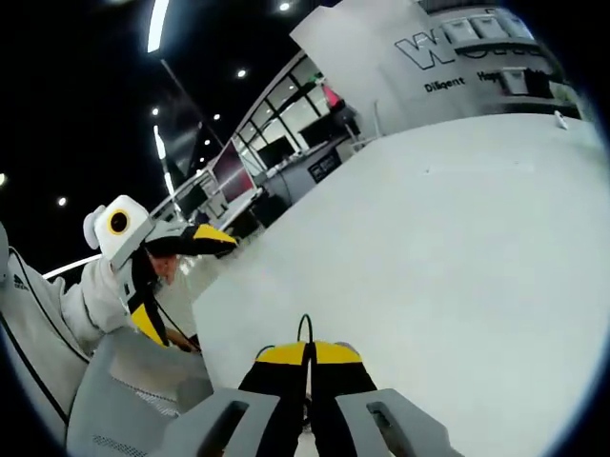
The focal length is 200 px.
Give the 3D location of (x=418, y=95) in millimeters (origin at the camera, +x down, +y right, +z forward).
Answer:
(-1529, 1160, 1442)

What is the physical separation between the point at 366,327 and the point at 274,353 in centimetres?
14.4

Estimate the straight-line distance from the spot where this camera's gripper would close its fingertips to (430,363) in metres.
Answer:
0.109

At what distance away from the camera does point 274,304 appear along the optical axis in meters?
0.323

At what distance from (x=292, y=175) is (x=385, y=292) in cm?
216.5

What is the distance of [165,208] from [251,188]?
530.3cm

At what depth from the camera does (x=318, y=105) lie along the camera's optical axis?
2.864m

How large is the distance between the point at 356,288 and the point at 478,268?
0.157 metres

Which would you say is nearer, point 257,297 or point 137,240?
point 137,240

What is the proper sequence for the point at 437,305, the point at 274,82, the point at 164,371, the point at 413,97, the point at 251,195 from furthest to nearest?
the point at 274,82 > the point at 413,97 > the point at 251,195 > the point at 164,371 > the point at 437,305

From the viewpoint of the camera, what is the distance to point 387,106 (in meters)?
1.693

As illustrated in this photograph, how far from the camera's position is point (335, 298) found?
0.258m

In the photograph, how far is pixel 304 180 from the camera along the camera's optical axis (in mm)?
2159

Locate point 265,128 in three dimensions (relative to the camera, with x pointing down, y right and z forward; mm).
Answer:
(-2570, -946, 3947)

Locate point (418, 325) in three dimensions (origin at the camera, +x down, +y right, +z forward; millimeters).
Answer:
(81, 108, 163)

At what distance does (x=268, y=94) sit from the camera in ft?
10.506

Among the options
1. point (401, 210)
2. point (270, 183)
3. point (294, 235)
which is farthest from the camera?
point (270, 183)

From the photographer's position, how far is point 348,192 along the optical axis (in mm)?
542

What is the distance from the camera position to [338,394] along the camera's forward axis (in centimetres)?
5.5

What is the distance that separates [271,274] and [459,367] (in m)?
0.369

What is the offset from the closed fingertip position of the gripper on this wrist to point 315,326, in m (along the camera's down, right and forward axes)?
(0.044, 0.007, 0.112)

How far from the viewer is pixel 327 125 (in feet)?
9.329

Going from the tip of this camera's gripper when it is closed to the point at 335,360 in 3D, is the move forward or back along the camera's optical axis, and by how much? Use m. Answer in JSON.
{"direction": "back", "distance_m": 0.047}

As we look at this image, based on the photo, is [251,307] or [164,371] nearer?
[164,371]

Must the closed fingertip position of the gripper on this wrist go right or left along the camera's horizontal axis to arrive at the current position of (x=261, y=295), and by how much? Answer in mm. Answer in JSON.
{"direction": "left", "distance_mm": 90}

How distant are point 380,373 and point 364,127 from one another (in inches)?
98.57

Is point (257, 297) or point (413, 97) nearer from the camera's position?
point (257, 297)
